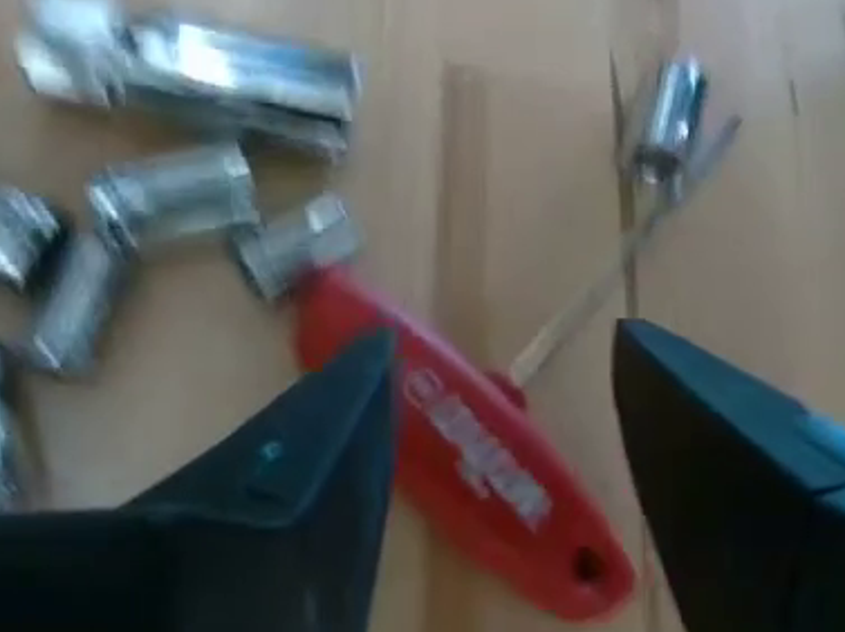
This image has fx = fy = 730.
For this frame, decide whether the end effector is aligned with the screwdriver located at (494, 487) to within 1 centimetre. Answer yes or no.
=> No
